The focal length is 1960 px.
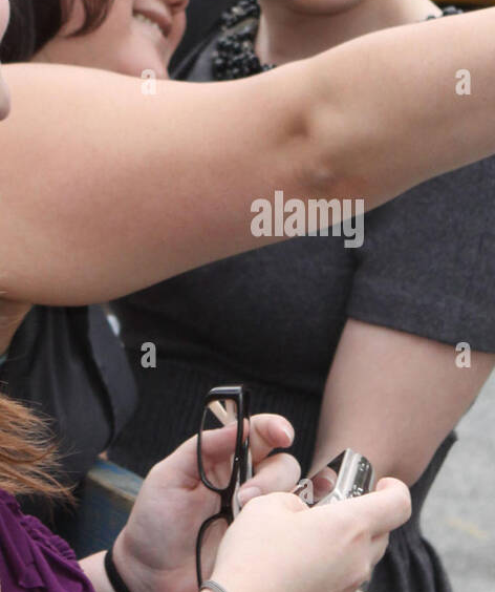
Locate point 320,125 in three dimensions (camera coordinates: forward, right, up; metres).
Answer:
(2.02, 0.08, 0.18)

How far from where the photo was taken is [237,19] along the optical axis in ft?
9.77

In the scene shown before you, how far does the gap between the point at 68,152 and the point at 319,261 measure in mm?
488

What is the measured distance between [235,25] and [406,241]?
0.70m

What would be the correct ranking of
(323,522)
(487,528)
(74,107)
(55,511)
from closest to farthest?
(323,522) < (74,107) < (55,511) < (487,528)

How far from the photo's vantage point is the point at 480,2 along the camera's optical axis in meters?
16.1

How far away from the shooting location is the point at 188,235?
2102 mm

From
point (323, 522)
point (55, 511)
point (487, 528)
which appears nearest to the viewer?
point (323, 522)

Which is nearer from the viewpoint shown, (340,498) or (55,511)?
(340,498)

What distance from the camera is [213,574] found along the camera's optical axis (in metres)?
1.72

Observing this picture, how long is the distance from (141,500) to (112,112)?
0.42 metres

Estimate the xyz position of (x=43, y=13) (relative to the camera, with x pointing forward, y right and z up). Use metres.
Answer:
(2.47, -0.26, 0.36)

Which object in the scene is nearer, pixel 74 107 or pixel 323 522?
pixel 323 522

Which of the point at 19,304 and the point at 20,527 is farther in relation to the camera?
the point at 19,304

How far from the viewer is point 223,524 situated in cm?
209

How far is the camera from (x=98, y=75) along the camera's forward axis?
218 centimetres

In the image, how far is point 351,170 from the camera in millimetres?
2029

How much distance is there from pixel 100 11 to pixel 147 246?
1.63 ft

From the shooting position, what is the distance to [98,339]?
8.24 ft

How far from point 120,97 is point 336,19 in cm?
62

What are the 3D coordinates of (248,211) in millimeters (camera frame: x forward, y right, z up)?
(2101, 1, 90)

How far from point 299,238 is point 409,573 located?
47 cm

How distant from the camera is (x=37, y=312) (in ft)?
7.85
